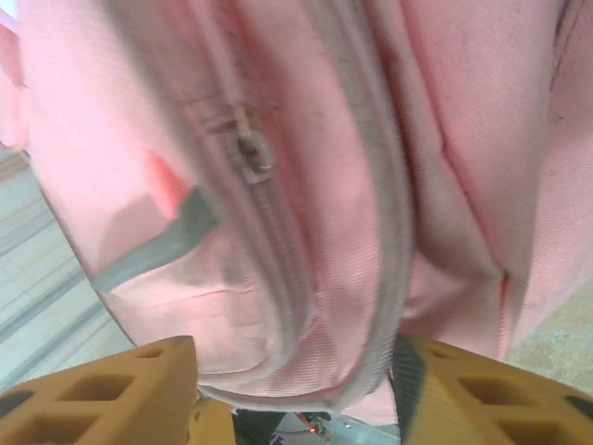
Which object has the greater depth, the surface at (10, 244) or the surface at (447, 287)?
In this photo, of the surface at (10, 244) and the surface at (447, 287), the more distant one is the surface at (10, 244).
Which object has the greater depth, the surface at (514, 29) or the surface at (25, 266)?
In this photo, of the surface at (514, 29) and the surface at (25, 266), the more distant one is the surface at (25, 266).
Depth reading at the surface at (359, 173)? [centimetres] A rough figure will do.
The range from the camera to the surface at (359, 173) is 8 centimetres.
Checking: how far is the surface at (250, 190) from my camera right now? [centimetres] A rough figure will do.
The distance from the camera to the surface at (250, 190) is 9 centimetres.
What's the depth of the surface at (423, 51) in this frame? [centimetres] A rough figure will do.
Relative to the camera, the surface at (423, 51) sits at a depth of 8 centimetres.
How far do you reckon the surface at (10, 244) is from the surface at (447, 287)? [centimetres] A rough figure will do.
Measured point to point, the surface at (10, 244) and the surface at (447, 287) are 72 centimetres apart.
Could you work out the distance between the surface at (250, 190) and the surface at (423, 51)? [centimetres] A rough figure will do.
Measured in 3D, the distance from the surface at (250, 190) to the surface at (423, 51) is 5 centimetres.
